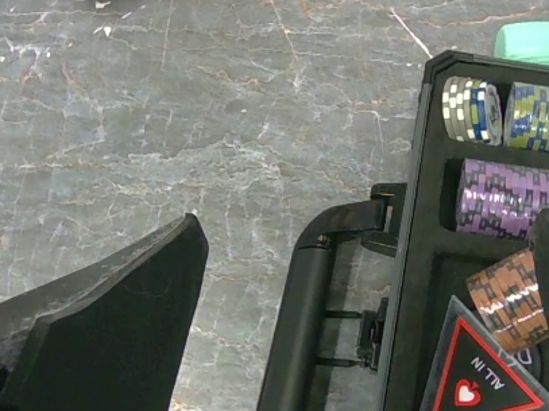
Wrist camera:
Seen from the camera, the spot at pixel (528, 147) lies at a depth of twenty-nine centimetres.
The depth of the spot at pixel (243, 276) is thirty-five centimetres.
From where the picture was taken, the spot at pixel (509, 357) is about twenty-six centimetres away.
